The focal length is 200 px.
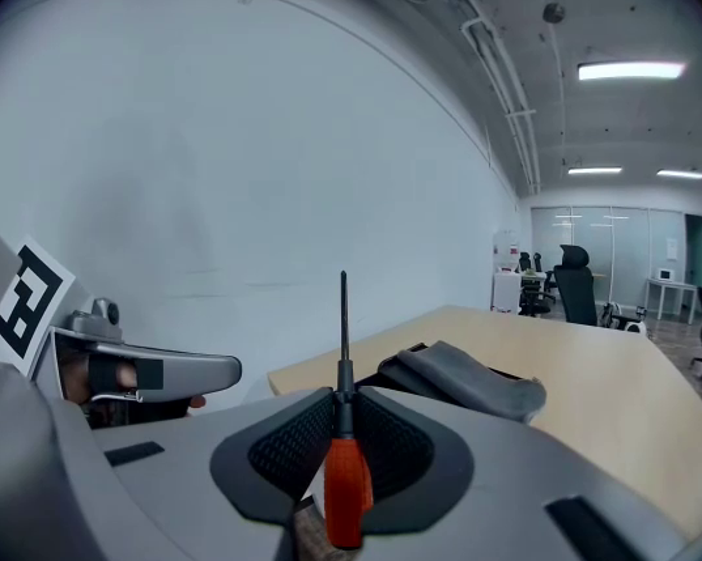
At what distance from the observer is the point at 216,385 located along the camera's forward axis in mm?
107

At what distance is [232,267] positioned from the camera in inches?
16.10

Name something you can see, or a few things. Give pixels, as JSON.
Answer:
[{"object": "screwdriver", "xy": [347, 480]}]

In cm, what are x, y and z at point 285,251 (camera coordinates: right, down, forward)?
(-16.7, -7.4, 49.0)

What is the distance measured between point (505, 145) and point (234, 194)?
375.5 cm

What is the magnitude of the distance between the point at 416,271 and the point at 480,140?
1.880 meters

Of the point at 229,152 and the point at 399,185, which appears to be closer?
the point at 229,152

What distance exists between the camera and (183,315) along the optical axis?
344mm

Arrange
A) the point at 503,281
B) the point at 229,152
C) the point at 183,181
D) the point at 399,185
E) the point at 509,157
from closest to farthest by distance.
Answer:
the point at 183,181 < the point at 229,152 < the point at 399,185 < the point at 503,281 < the point at 509,157

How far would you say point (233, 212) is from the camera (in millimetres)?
403

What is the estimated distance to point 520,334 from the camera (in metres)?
0.521

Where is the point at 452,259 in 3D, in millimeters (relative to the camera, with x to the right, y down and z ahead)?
(611, -128, 1104)

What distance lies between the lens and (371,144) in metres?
0.660

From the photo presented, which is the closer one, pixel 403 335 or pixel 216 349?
pixel 216 349

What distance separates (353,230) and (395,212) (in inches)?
9.28

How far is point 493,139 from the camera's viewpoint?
195.8 cm

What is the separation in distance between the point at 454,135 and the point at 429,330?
1400 millimetres

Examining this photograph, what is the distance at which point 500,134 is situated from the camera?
2081 millimetres
